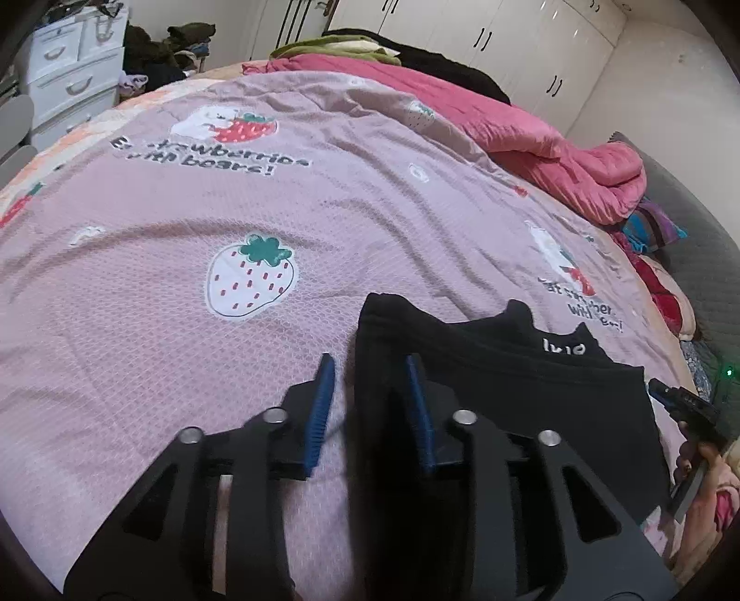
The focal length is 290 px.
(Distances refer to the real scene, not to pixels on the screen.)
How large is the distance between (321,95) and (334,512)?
0.54 meters

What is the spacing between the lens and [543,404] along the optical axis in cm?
18.1

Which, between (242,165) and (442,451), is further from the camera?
(242,165)

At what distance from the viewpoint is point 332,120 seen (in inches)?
14.53

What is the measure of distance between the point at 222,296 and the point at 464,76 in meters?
0.96

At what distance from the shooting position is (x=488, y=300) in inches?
10.11

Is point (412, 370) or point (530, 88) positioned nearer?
point (412, 370)

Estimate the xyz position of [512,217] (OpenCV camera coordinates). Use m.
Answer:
(0.240, -0.129, 0.424)

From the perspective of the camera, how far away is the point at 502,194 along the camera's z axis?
48.5 centimetres

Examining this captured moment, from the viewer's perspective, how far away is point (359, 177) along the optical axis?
297 millimetres

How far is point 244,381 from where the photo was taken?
0.13m

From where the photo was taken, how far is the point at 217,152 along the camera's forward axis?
0.825 ft

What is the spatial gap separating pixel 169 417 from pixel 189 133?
33.0cm

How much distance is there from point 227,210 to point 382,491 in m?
0.22

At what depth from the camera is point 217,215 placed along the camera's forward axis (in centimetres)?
19.6

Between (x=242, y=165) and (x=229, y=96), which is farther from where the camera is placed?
(x=229, y=96)

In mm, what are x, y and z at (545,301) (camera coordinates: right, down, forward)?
(217, 8, 305)

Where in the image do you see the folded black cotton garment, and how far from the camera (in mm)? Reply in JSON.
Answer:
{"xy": [532, 393], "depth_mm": 184}
